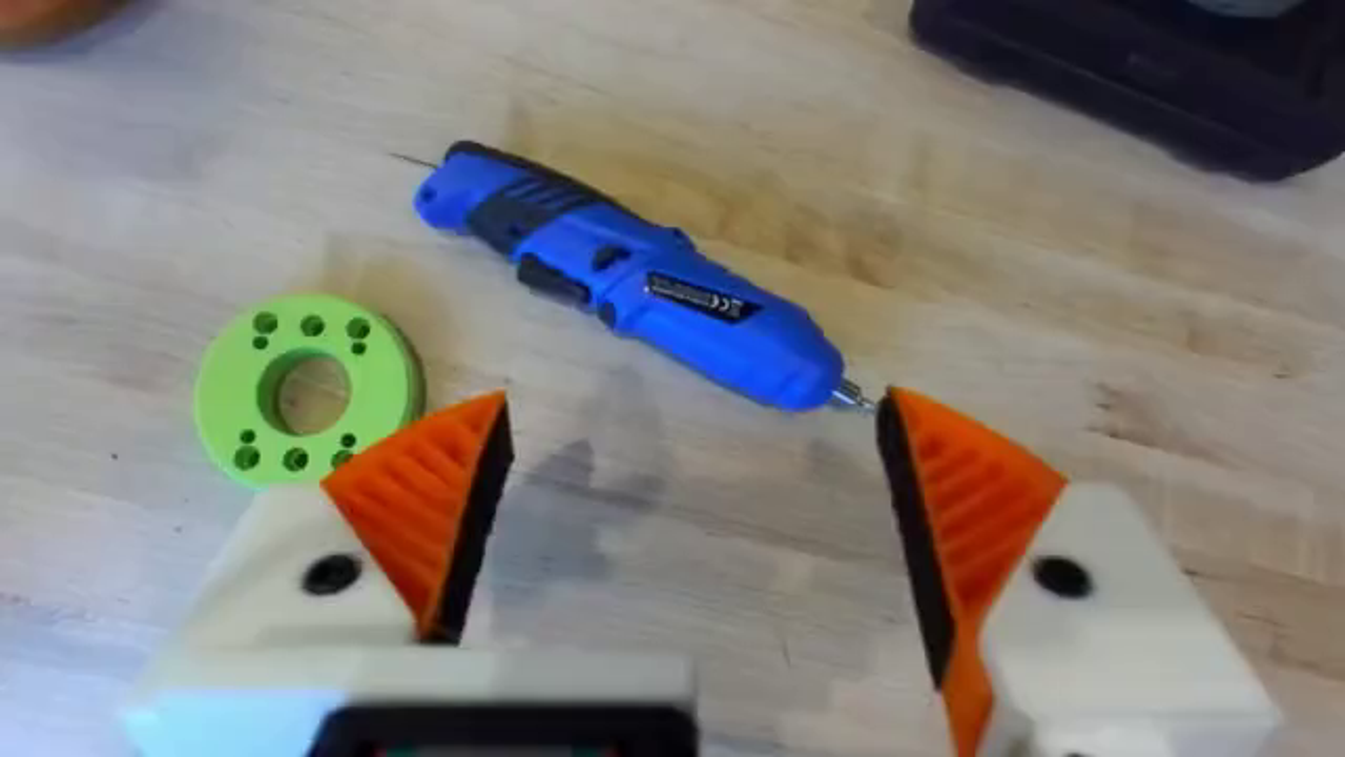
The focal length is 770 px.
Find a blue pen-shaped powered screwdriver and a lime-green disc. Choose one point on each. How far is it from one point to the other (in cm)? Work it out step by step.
Blue pen-shaped powered screwdriver: at (599, 259), depth: about 33.3 cm
Lime-green disc: at (301, 326), depth: about 33.3 cm
Difference in the image plane: about 13.2 cm
Depth difference = 33.3 - 33.3 = 0.0 cm
Distance = sqrt(difference in the image plane^2 + depth difference^2) = sqrt(13.2^2 + 0.0^2) = 13.2 cm
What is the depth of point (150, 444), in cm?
33.3
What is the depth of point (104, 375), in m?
0.336
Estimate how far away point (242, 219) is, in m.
0.357
